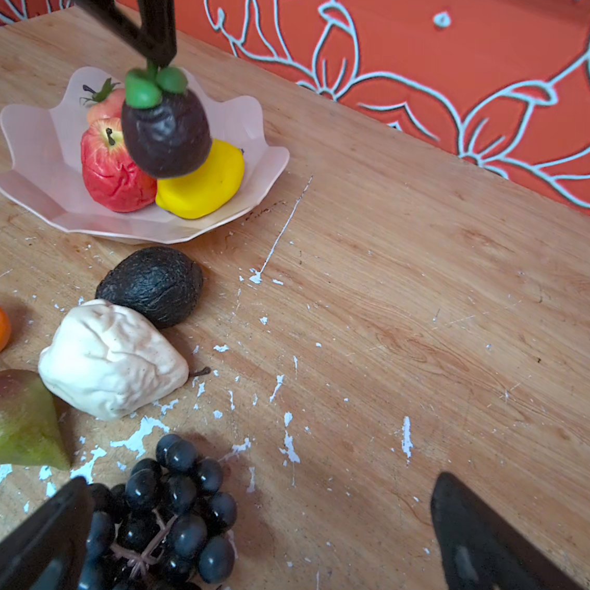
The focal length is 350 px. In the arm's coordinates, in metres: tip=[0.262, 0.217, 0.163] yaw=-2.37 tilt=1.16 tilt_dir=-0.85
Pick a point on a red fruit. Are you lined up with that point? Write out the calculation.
Red fruit: pixel (120, 187)
Spot straight below the gripper: (236, 554)
Gap right in the picture: about -0.121 m
Gap up in the picture: about 0.242 m
Picture right, in the arm's axes = (cos(yaw), sin(yaw)) = (cos(-2.37), sin(-2.37)) = (-0.717, -0.697)
Picture up, in the arm's axes = (-sin(yaw), cos(yaw)) = (0.697, -0.717)
Move = gap right * picture right + gap up * picture up = -0.121 * (-0.717, -0.697) + 0.242 * (0.697, -0.717) = (0.255, -0.089) m
New position = tip + move = (0.262, 0.217) + (0.255, -0.089) = (0.517, 0.128) m
Length of the move = sqrt(0.255^2 + (-0.089)^2) = 0.270 m
Lined up (within 0.02 m)? 0.270 >= 0.02, so no
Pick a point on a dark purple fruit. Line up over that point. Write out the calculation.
Dark purple fruit: pixel (168, 139)
Spot straight below the gripper: (236, 554)
Gap right in the picture: about -0.062 m
Gap up in the picture: about 0.190 m
Picture right, in the arm's axes = (cos(yaw), sin(yaw)) = (cos(-2.37), sin(-2.37)) = (-0.717, -0.697)
Picture up, in the arm's axes = (-sin(yaw), cos(yaw)) = (0.697, -0.717)
Move = gap right * picture right + gap up * picture up = -0.062 * (-0.717, -0.697) + 0.190 * (0.697, -0.717) = (0.177, -0.093) m
New position = tip + move = (0.262, 0.217) + (0.177, -0.093) = (0.439, 0.124) m
Length of the move = sqrt(0.177^2 + (-0.093)^2) = 0.200 m
Lined up to begin with (within 0.02 m)? 0.200 >= 0.02, so no
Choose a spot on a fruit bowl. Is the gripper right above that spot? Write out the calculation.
Fruit bowl: pixel (43, 180)
Spot straight below the gripper: (236, 554)
Gap right in the picture: about -0.192 m
Gap up in the picture: about 0.251 m
Picture right, in the arm's axes = (cos(yaw), sin(yaw)) = (cos(-2.37), sin(-2.37)) = (-0.717, -0.697)
Picture up, in the arm's axes = (-sin(yaw), cos(yaw)) = (0.697, -0.717)
Move = gap right * picture right + gap up * picture up = -0.192 * (-0.717, -0.697) + 0.251 * (0.697, -0.717) = (0.313, -0.046) m
New position = tip + move = (0.262, 0.217) + (0.313, -0.046) = (0.575, 0.171) m
Length of the move = sqrt(0.313^2 + (-0.046)^2) = 0.316 m
Lined up (within 0.02 m)? 0.316 >= 0.02, so no
